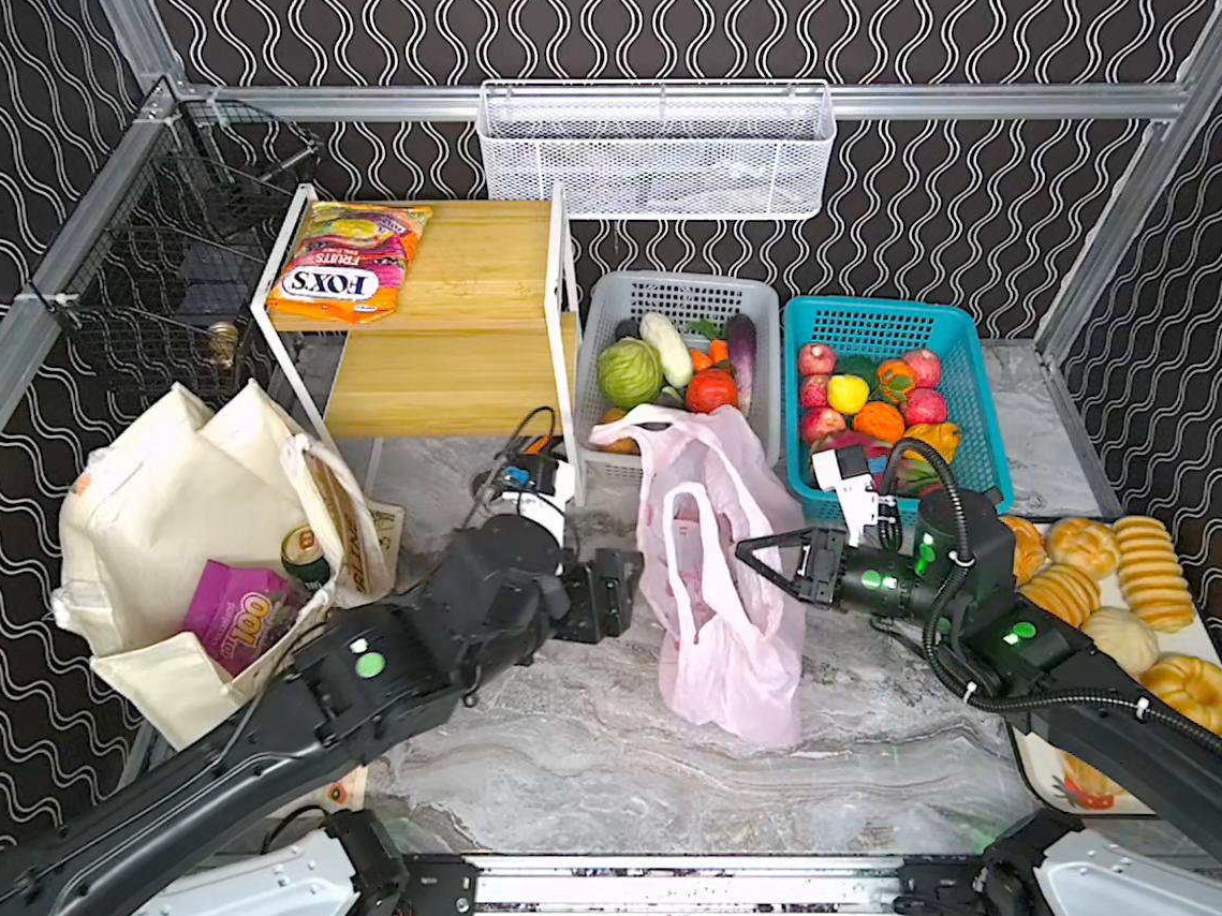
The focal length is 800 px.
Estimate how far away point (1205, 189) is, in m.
0.940
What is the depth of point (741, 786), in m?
0.833
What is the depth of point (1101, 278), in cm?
113.1
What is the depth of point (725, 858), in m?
0.794
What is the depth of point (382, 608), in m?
0.528
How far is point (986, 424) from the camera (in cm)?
100.5
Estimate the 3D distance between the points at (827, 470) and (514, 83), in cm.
60.3
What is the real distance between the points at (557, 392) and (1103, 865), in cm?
62.7
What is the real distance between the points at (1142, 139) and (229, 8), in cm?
109.8
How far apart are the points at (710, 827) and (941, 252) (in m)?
0.824
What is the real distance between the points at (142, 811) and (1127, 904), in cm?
64.7
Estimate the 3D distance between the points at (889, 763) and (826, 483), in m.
0.346
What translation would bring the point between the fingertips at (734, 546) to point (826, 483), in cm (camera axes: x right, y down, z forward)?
7.9, -6.0, -2.5
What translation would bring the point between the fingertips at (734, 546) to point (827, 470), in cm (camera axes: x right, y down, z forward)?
7.9, -7.2, -2.7
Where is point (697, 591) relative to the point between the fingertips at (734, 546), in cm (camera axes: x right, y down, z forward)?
-4.4, 1.8, -11.3
